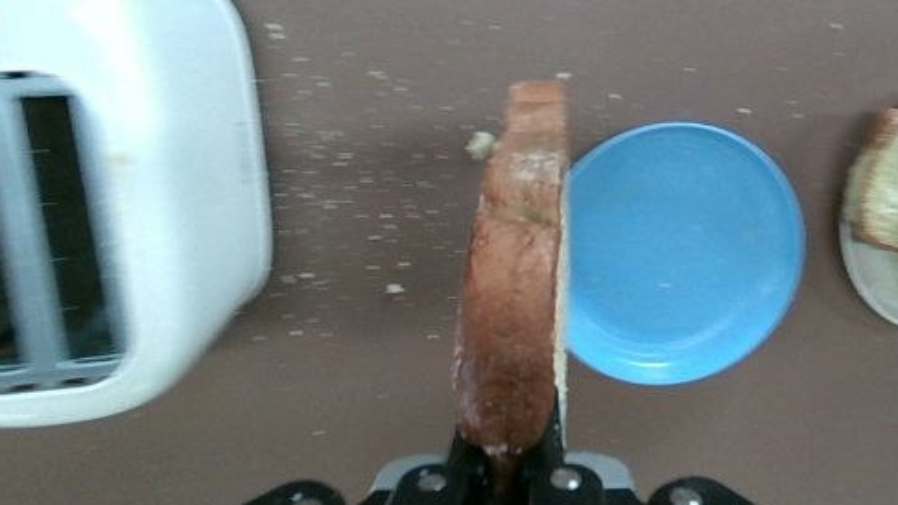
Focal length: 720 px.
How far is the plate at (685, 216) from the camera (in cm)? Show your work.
True size: about 19.4 cm
Edges: (685, 122), (685, 380)
Apparent size = 380 - 122 = 258 px
Depth = focal length * true size / apparent size = 720 * 19.4 / 258 = 54.1 cm
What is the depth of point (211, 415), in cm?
51.4
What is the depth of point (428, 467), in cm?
12.0
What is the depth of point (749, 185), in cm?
52.1
